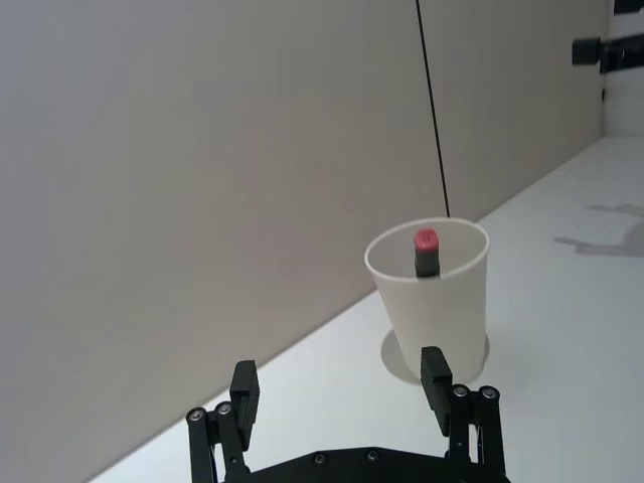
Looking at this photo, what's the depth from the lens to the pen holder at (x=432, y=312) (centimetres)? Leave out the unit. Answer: 25.5
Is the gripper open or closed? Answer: Open and empty
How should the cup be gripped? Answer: Grip it gently by its sides and keep it level so that nothing tips out.
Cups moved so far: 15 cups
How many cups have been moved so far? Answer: 15 cups
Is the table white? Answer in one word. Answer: Yes
